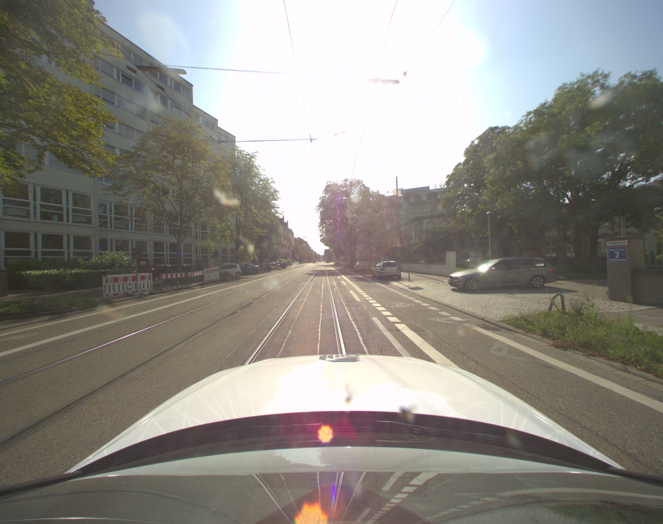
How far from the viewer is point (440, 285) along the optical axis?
45.5 ft

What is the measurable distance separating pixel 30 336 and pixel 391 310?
8.64 m

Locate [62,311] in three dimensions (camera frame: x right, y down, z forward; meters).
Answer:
(-8.74, 1.61, 7.91)

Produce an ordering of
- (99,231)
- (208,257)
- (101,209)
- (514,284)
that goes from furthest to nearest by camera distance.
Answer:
(208,257) → (101,209) → (99,231) → (514,284)

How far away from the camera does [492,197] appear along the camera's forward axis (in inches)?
820

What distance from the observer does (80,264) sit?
778 inches

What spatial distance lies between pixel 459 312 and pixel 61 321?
37.4 ft

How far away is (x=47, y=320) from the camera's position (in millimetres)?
7239

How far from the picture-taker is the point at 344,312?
720 centimetres

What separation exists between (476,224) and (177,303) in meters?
24.6

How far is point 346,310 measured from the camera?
287 inches

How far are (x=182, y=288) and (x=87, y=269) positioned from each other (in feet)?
38.8

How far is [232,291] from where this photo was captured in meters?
12.9

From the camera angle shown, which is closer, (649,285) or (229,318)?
(229,318)

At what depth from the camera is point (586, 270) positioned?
1445 centimetres

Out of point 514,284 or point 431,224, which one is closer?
point 514,284

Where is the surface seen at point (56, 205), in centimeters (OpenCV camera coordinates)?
(-2325, -449, 2063)

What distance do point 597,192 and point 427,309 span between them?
1708cm

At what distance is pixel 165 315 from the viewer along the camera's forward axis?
7.13 metres

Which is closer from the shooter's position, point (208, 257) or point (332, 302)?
point (332, 302)

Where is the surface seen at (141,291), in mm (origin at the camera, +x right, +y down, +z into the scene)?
(-9653, 1508, 12324)

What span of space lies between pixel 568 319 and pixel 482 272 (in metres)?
6.11

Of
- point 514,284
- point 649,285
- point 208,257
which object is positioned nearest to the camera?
point 649,285
